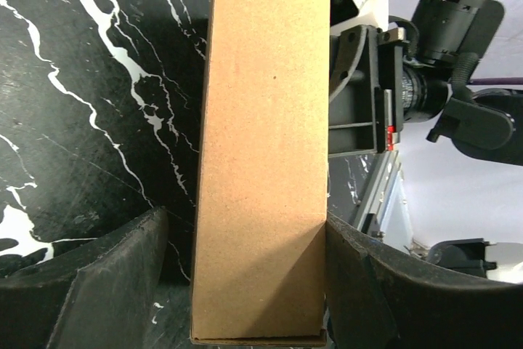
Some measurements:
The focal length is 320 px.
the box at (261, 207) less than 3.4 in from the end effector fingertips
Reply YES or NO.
YES
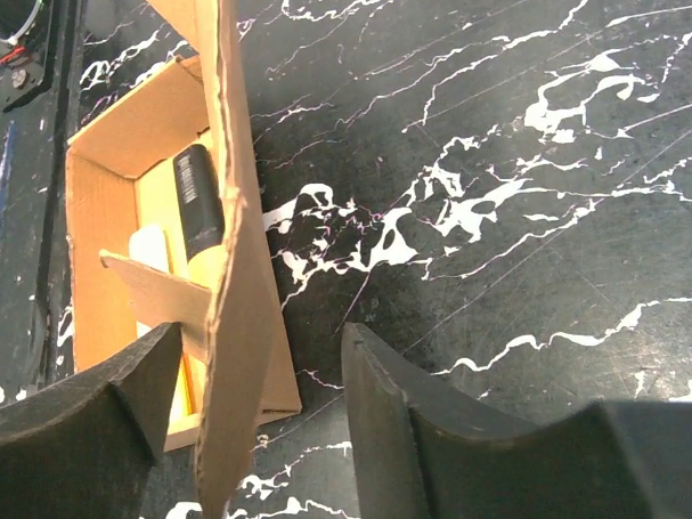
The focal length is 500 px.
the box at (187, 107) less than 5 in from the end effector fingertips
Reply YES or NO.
NO
